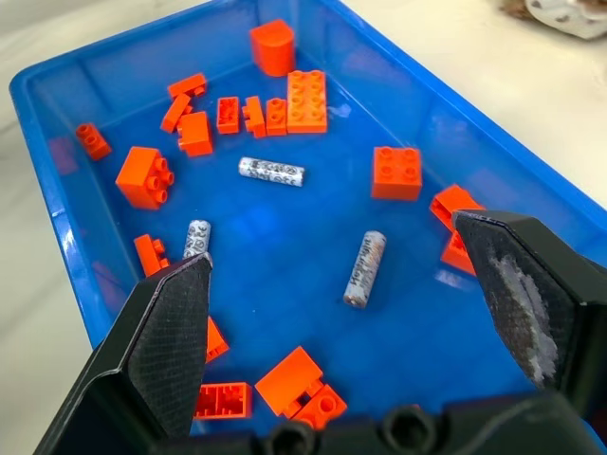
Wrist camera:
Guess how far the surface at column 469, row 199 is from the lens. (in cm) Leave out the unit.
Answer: 22.5
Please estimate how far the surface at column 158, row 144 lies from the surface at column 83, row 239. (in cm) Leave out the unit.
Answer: 10.5
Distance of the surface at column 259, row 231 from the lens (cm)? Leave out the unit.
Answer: 23.3
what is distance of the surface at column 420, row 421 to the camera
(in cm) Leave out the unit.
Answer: 5.0
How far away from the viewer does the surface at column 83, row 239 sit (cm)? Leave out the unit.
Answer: 18.2
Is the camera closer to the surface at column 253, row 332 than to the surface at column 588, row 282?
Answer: no
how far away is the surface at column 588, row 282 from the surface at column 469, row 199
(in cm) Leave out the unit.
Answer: 17.6
